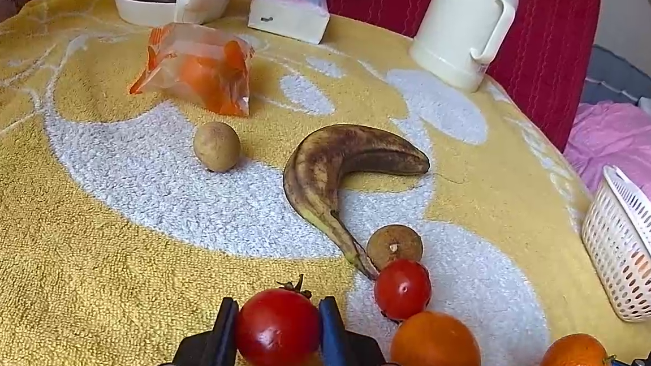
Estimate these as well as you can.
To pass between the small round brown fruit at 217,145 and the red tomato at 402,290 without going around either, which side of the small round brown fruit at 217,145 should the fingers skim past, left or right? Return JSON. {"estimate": "right"}
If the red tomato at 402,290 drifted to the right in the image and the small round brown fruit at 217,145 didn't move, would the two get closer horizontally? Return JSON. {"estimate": "no"}
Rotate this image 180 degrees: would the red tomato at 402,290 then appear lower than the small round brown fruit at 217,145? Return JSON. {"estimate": "no"}
